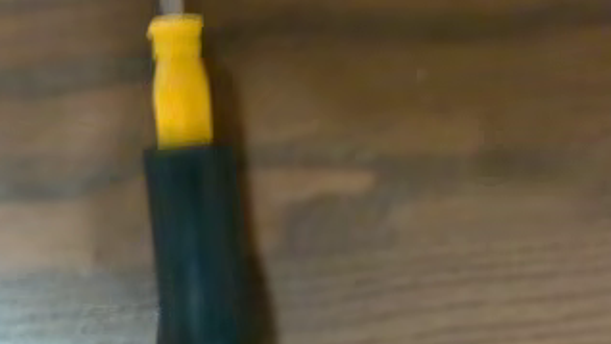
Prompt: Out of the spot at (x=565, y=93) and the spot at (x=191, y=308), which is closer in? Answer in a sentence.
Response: Comparing the spot at (x=565, y=93) and the spot at (x=191, y=308), the smaller distance from the camera belongs to the spot at (x=191, y=308).

